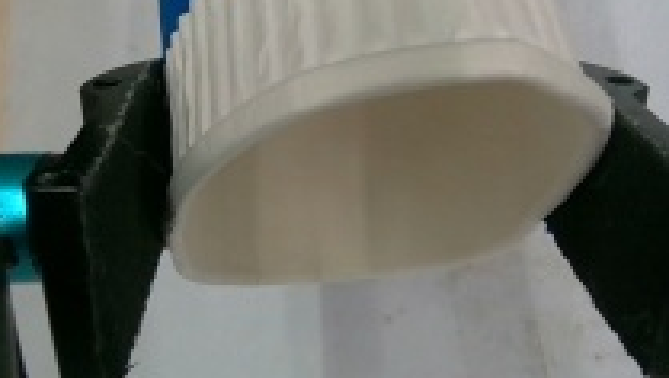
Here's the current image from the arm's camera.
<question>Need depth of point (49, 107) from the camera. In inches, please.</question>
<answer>9.1</answer>
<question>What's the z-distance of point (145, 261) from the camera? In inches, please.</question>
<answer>3.6</answer>
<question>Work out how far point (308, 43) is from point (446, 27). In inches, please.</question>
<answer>0.6</answer>
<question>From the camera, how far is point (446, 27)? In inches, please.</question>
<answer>3.0</answer>
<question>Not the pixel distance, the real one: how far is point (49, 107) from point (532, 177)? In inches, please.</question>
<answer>7.2</answer>
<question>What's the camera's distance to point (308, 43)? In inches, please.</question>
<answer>3.0</answer>
